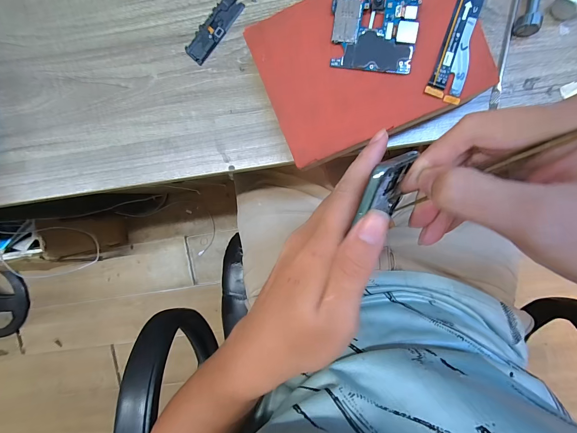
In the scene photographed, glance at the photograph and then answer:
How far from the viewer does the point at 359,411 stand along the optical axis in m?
0.24

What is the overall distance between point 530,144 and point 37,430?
5.899 feet

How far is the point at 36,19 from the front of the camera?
28.5cm

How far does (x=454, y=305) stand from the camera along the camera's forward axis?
34.6 cm

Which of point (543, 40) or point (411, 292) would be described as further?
point (411, 292)

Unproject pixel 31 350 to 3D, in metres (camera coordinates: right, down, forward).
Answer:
(-1.044, 0.548, 1.206)

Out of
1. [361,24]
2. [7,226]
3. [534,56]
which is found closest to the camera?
[361,24]

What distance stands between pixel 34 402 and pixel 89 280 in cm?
53.8

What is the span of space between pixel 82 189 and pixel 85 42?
0.460 ft

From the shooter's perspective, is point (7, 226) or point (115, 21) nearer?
point (115, 21)

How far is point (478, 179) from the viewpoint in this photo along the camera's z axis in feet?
0.42

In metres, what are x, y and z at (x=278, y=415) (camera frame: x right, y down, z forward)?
(-0.008, 0.178, 0.251)

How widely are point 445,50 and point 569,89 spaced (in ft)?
0.40

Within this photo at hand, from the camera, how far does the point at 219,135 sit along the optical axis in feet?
0.89

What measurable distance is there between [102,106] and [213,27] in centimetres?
13.0

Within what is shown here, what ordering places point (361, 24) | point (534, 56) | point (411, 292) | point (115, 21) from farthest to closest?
1. point (411, 292)
2. point (115, 21)
3. point (534, 56)
4. point (361, 24)

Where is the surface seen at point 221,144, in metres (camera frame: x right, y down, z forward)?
(-0.061, -0.067, 0.270)

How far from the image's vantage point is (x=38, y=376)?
1.19 metres

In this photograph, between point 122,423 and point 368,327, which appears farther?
point 122,423

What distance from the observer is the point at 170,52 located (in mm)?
270

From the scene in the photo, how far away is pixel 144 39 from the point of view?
0.898ft

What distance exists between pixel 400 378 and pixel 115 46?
1.340 feet

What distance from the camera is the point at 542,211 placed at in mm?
111
